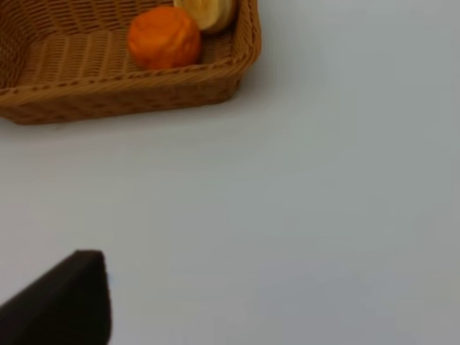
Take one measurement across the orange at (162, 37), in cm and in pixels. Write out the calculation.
True size ≈ 7.3 cm
Endpoints: (127, 37), (200, 37)
Size in pixels = 200 − 127 = 73 px
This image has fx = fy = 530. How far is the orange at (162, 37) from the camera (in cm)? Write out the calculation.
Distance = focal length × true size ÷ size in pixels = 530 × 7.3 ÷ 73 = 53.0 cm
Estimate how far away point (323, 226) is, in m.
0.434
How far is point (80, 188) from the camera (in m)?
0.484
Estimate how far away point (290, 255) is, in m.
0.418
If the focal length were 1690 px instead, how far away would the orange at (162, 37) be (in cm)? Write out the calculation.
Distance = focal length × true size ÷ size in pixels = 1690 × 7.3 ÷ 73 = 169.0 cm
